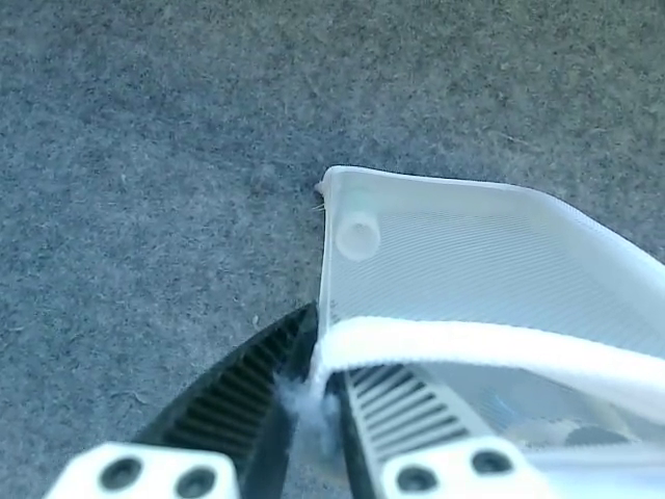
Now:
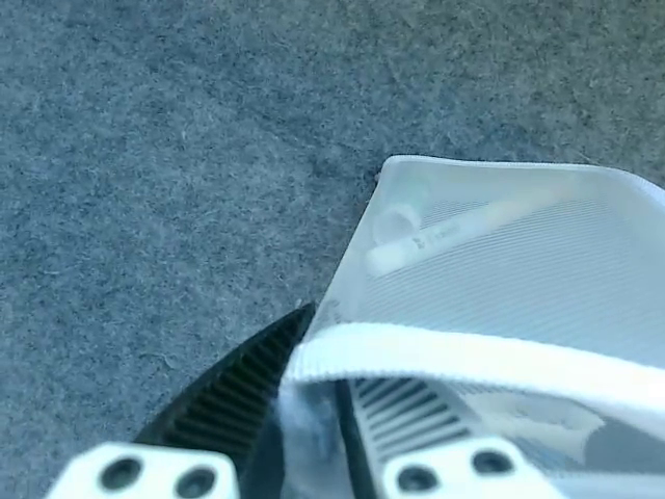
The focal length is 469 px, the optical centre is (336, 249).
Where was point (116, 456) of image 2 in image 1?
on the gripper
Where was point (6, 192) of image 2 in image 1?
out of view
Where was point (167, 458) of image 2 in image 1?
on the gripper
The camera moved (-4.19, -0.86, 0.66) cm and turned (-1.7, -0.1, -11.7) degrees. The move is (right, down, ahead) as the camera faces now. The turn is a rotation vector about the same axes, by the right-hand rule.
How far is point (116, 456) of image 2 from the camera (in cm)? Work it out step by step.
Same point in image 1: it moves with the camera, so can't triangulate
Depth ≈ 7.7 cm
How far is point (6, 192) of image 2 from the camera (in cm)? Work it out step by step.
Same point in image 1: out of view, so can't triangulate
Depth ≈ 27.2 cm
